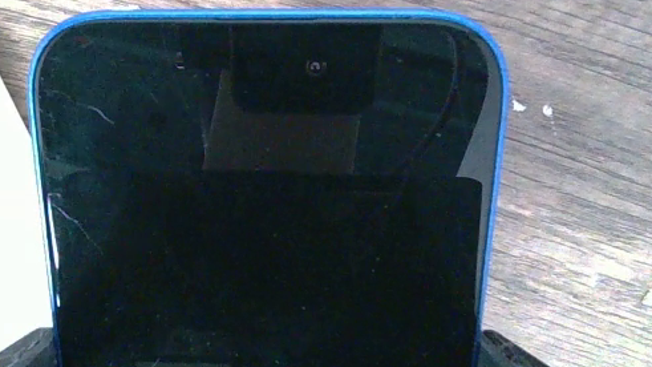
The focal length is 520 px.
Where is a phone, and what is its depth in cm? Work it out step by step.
Position in the image: (268, 181)
Endpoints: (50, 252), (488, 250)
Size in pixels = sqrt((488 - 50)**2 + (252 - 250)**2) = 438 px
Actual size ~ 6.9 cm
Depth = focal length * actual size / size in pixels = 520 * 6.9 / 438 = 8.2 cm
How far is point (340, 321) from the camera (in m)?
0.084
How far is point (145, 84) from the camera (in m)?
0.077
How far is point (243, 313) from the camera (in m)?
0.084
